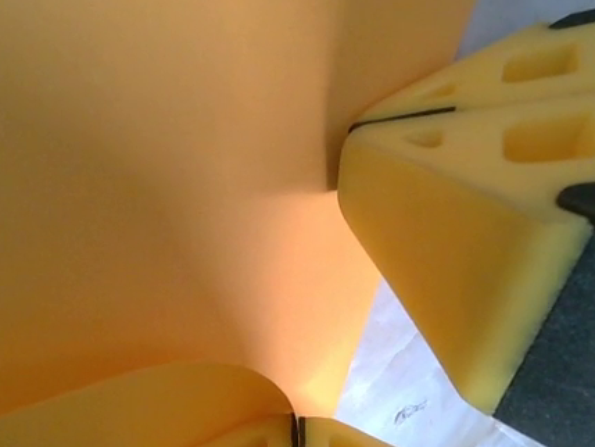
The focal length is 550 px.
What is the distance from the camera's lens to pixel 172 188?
2.72 inches

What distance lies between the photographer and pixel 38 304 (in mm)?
63

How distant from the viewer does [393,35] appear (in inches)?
3.33

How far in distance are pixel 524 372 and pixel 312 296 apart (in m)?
0.041

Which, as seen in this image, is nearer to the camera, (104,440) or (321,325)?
(104,440)

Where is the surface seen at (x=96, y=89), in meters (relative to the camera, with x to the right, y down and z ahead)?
(-0.021, -0.014, 0.058)

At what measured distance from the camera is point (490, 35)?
0.101 m

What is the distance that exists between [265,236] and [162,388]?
0.087ft

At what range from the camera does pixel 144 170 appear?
0.215 ft

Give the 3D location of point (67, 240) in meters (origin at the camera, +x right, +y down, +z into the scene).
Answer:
(-0.026, 0.002, 0.062)

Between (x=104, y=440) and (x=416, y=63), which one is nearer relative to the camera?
(x=104, y=440)

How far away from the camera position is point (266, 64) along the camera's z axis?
0.235 ft

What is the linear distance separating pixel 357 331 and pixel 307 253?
1.14 inches

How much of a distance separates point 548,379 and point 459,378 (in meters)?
0.011

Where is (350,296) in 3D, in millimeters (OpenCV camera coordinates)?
(10, 14, 105)

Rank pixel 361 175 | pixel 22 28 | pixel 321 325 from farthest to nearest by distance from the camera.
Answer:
1. pixel 321 325
2. pixel 361 175
3. pixel 22 28

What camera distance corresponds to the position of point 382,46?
0.276ft

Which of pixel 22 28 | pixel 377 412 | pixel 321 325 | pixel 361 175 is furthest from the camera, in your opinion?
pixel 377 412

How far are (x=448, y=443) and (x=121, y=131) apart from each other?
0.160 m

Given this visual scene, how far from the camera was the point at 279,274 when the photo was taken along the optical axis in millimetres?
89

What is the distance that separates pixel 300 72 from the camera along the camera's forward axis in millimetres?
76

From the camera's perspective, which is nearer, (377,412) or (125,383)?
(125,383)
